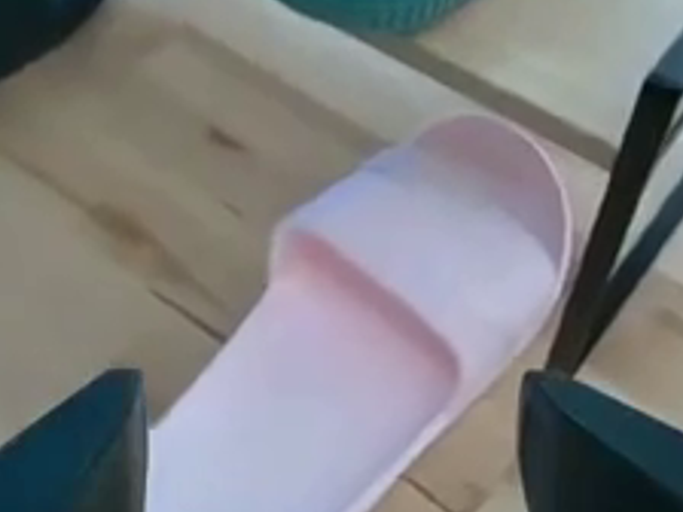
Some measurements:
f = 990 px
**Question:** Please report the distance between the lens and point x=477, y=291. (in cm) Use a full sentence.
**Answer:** The depth at point x=477, y=291 is 38.3 centimetres.

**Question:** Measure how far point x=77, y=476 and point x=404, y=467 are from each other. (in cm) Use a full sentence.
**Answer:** The distance from point x=77, y=476 to point x=404, y=467 is 30.7 centimetres.

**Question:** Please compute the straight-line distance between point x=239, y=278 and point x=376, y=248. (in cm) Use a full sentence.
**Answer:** Measured point to point, point x=239, y=278 and point x=376, y=248 are 8.6 centimetres apart.

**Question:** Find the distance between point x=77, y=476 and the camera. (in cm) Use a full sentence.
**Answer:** The camera sees point x=77, y=476 at a depth of 7.8 centimetres.

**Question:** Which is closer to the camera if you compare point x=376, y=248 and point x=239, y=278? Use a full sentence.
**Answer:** Point x=376, y=248 and point x=239, y=278 differ in depth, and the closer of them is point x=376, y=248.

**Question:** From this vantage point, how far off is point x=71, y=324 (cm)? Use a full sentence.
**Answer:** Looking through the camera, point x=71, y=324 is about 43.0 centimetres away.

